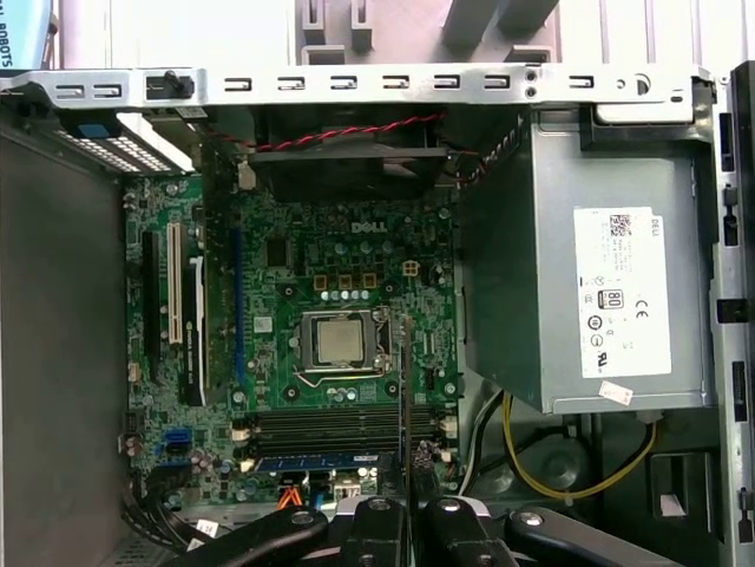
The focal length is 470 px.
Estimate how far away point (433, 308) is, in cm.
35.3
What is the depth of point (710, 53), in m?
0.38
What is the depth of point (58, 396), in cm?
26.8
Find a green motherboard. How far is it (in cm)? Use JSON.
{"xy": [287, 321], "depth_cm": 34.7}
